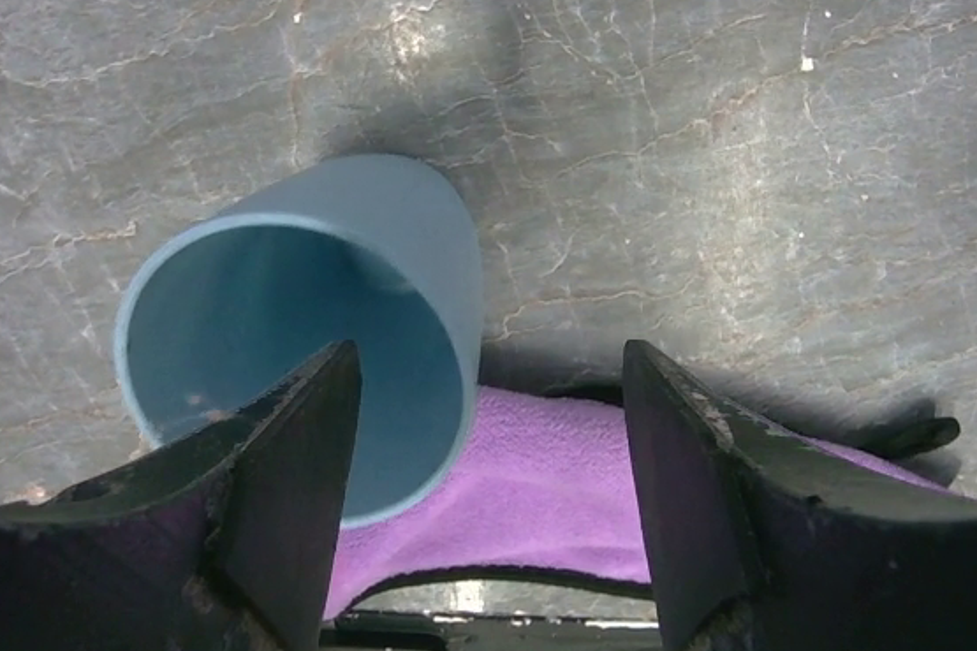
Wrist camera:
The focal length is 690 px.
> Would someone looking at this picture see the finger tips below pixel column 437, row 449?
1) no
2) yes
1)
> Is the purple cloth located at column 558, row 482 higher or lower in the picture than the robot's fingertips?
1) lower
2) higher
1)
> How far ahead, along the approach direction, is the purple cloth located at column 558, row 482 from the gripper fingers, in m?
0.011 m
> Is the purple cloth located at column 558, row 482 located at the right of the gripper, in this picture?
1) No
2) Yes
2)
